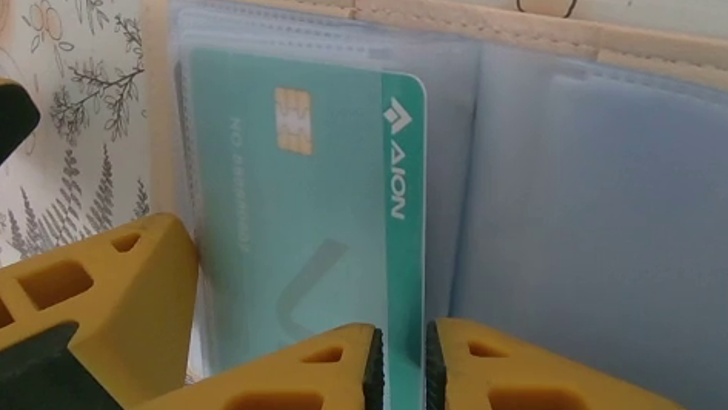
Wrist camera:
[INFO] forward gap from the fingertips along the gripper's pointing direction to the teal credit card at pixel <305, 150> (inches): 1
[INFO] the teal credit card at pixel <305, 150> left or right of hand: left
